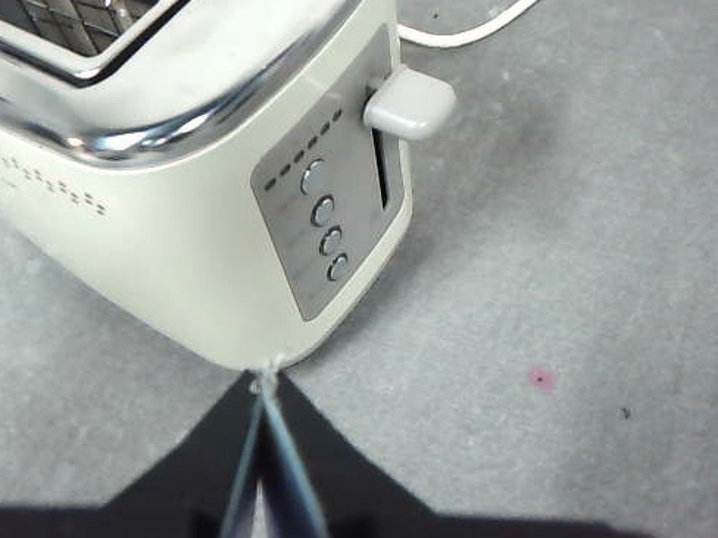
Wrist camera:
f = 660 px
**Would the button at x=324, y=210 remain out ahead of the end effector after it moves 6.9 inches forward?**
no

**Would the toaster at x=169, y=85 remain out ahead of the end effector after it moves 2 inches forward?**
yes

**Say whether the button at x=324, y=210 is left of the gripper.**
no

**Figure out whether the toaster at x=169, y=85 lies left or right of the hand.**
left

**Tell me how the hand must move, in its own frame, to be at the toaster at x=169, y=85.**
left 1.3 inches; up 1.8 inches; forward 3.8 inches

